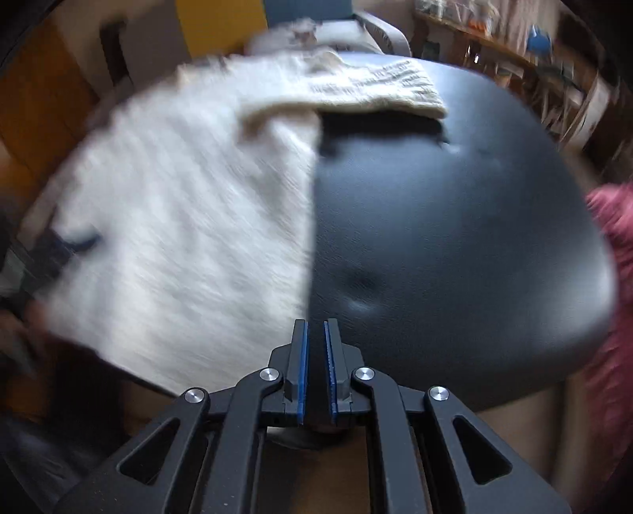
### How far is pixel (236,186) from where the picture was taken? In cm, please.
16 cm

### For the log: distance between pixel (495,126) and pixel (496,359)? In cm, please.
24 cm

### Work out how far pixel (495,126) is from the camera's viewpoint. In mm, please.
179 mm

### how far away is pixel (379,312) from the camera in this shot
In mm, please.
123 mm

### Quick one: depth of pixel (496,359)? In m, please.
0.10 m

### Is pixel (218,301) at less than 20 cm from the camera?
Yep

